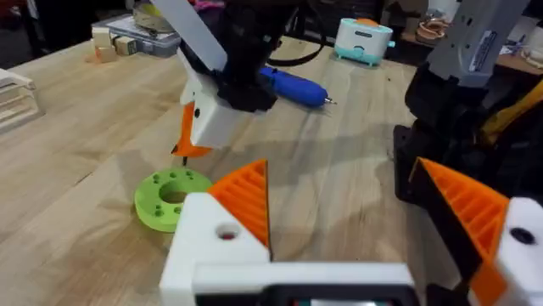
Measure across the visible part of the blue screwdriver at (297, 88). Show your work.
Real size ≈ 4.4 cm
Edge pixels: (293, 101), (301, 78)
Apparent size = √((301 - 293)² + (101 - 78)²) = 24 px
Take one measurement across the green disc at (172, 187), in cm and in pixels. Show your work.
Real size ≈ 8.3 cm
Edge pixels: (144, 223), (188, 169)
Apparent size = √((188 - 144)² + (223 - 169)²) = 70 px
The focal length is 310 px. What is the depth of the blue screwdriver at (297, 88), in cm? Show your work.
Distance = focal length · real size / apparent size = 310 · 4.4 / 24 = 56.8 cm
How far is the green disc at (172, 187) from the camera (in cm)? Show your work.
Distance = focal length · real size / apparent size = 310 · 8.3 / 70 = 36.8 cm
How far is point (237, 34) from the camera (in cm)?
26.5
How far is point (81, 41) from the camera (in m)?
2.315
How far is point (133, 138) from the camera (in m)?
0.451
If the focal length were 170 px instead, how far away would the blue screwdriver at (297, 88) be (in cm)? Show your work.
Distance = focal length · real size / apparent size = 170 · 4.4 / 24 = 31.2 cm
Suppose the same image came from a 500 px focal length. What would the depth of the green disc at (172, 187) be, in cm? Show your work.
Distance = focal length · real size / apparent size = 500 · 8.3 / 70 = 59.3 cm
